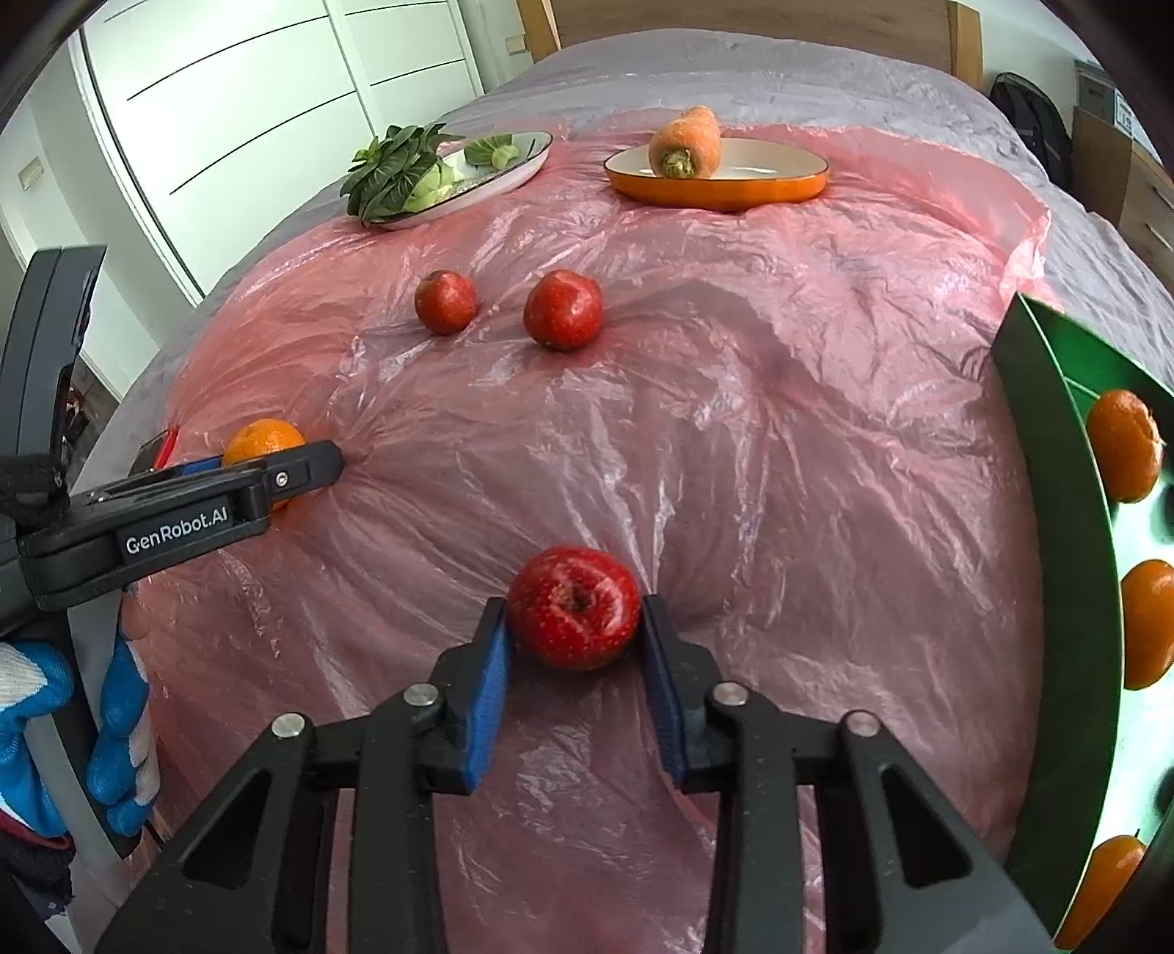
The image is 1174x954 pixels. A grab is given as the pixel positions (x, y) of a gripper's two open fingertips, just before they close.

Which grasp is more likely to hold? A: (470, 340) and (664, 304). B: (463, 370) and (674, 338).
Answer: A

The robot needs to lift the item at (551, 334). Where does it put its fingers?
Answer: [[491, 319], [649, 313]]

